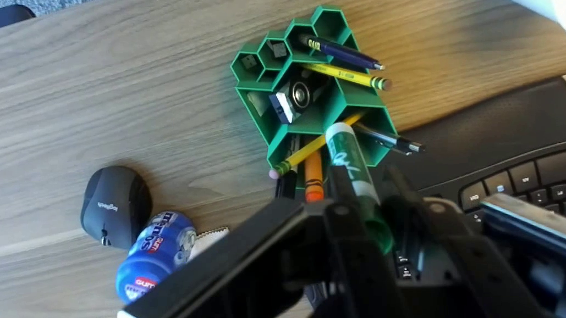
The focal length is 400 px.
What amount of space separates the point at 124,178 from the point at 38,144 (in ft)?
0.329

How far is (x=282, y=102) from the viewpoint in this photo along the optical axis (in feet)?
1.059

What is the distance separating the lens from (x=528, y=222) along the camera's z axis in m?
0.115

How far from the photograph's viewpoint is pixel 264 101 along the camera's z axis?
1.157ft

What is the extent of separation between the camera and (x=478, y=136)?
37.7 cm

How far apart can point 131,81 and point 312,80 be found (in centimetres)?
18.1

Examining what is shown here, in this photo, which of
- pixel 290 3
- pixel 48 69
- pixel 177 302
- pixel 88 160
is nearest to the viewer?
pixel 177 302

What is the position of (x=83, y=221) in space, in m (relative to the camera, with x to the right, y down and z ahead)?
(-0.209, 0.065, 0.434)

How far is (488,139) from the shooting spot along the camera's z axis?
0.376m

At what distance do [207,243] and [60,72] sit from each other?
9.21 inches

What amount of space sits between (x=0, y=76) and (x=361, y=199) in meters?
0.412

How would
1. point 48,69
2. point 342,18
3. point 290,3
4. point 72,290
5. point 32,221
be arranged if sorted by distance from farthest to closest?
point 72,290 > point 32,221 > point 48,69 > point 290,3 > point 342,18

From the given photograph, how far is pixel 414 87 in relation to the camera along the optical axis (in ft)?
1.252

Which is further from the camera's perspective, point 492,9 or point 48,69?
point 48,69

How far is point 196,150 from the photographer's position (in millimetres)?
424

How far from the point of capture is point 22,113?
0.418 meters

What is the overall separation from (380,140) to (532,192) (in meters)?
0.182

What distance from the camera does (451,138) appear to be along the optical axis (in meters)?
0.382

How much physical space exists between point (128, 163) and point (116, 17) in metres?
0.149

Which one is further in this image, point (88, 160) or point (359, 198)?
point (88, 160)

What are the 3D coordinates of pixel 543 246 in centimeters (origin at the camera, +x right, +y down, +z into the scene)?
(7.0, 2.4, 10.7)

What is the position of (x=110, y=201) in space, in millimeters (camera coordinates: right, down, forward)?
(-173, 43, 414)

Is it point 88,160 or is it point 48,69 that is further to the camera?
point 88,160
